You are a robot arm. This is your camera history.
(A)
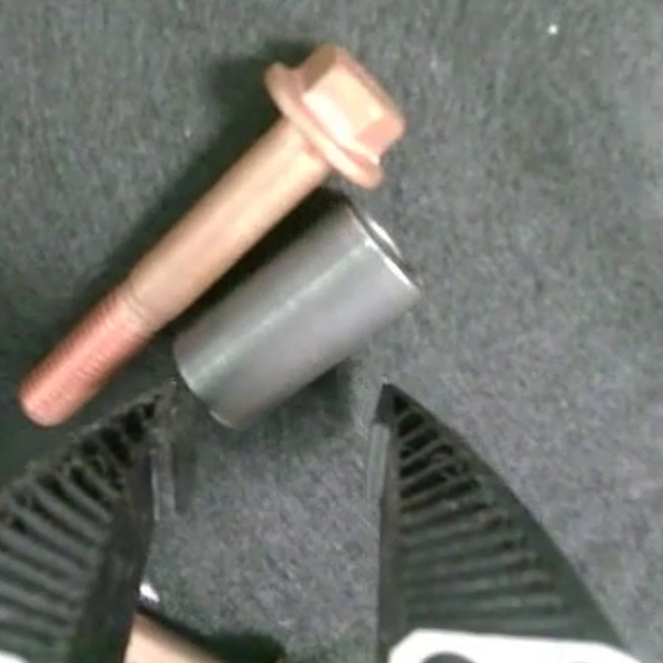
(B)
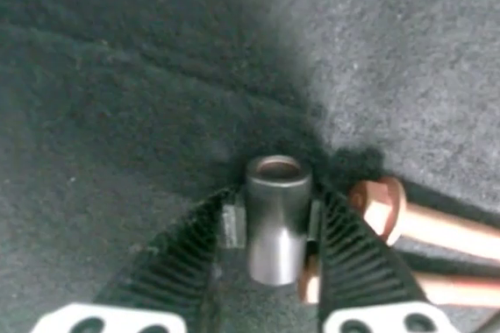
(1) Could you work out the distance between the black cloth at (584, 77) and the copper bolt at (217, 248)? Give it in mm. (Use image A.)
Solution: 57 millimeters.
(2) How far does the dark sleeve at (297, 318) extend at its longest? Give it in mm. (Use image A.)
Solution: 39 millimeters.
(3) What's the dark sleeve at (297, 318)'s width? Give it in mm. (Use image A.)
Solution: 19 millimeters.
